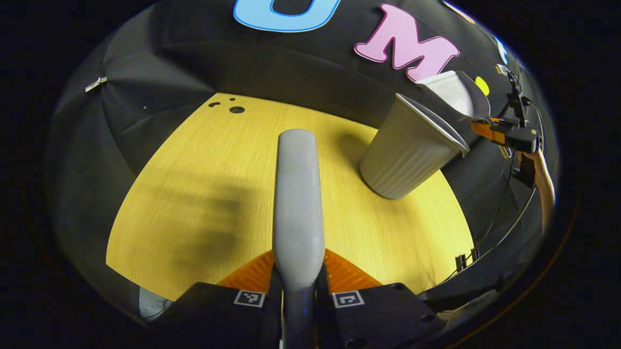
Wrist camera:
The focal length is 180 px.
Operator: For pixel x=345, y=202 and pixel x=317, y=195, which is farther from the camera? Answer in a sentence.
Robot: The more distant is pixel x=345, y=202.
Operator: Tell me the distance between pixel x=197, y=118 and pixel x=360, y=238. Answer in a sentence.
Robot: That's roughly 60.5 cm.
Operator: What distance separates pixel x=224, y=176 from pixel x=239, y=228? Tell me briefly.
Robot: ~13.5 cm
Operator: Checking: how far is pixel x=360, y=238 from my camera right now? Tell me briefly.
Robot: 32.7 cm from the camera.
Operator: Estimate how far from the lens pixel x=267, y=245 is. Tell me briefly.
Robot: 26.3 cm or so.
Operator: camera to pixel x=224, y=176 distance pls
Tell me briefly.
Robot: 33.4 cm.
